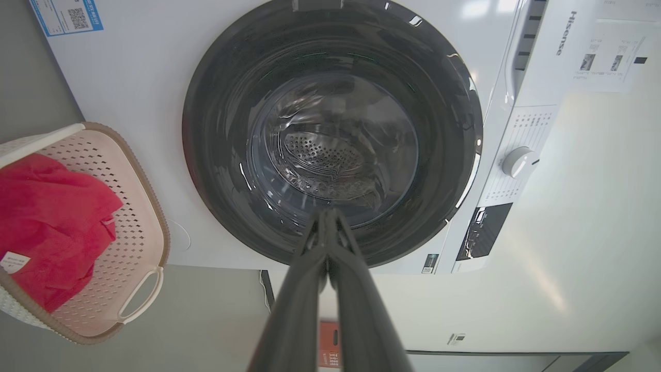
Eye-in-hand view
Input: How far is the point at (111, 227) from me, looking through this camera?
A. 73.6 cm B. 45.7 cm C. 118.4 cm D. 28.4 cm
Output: B. 45.7 cm
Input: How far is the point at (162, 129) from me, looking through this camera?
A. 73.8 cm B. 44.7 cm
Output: B. 44.7 cm
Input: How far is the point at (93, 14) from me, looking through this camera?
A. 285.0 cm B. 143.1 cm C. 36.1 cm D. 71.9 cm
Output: C. 36.1 cm
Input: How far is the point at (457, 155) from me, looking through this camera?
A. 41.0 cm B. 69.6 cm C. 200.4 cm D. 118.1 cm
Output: A. 41.0 cm
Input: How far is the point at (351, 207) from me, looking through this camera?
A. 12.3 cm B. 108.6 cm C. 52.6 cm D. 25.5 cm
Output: C. 52.6 cm
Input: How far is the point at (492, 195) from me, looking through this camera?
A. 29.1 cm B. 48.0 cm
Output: B. 48.0 cm
